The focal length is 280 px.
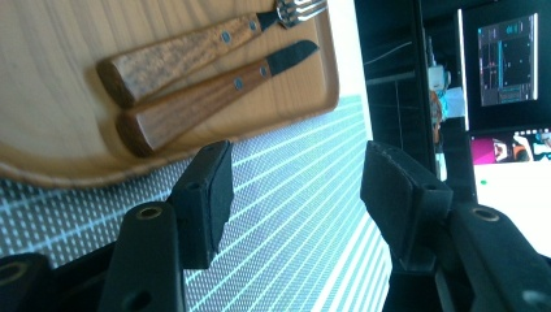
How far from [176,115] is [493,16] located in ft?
5.503

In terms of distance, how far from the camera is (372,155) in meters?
0.097

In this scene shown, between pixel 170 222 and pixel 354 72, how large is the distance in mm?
364

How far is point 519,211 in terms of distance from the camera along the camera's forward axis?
1.349 meters

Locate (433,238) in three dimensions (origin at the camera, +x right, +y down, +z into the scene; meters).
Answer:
(0.041, 0.022, 0.073)

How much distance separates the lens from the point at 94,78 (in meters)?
0.091

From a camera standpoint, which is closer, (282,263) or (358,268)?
(282,263)

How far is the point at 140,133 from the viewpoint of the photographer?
0.301 ft

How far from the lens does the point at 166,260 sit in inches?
2.09

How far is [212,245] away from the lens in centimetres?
7.6

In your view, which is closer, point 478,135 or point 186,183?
point 186,183

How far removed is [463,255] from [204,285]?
0.342ft

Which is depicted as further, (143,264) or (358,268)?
(358,268)

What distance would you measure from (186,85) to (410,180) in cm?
9.5

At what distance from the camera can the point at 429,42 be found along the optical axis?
4.227 ft

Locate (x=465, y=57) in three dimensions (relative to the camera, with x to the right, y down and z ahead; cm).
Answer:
(91.9, -47.2, 134.8)

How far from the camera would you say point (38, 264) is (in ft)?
0.173

